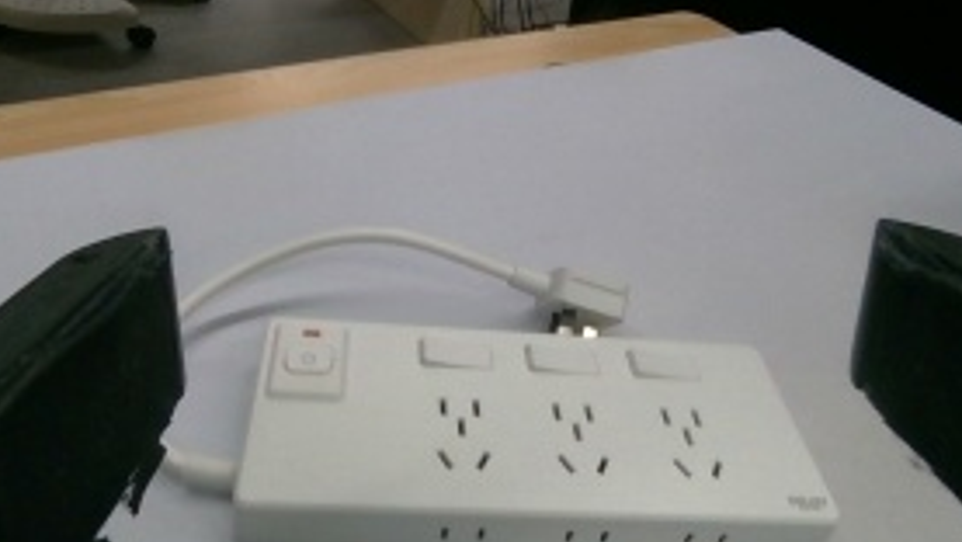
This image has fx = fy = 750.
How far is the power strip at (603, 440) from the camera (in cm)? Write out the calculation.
True span ~ 21.0 cm
Opposite edges: (253, 433), (805, 445)
Span in pixels = sqrt((805 - 253)**2 + (445 - 433)**2) = 552 px
Distance = focal length * true span / span in pixels = 750 * 21.0 / 552 = 28.5 cm
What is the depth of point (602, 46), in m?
0.69
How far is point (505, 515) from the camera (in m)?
0.25
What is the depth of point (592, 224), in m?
0.43
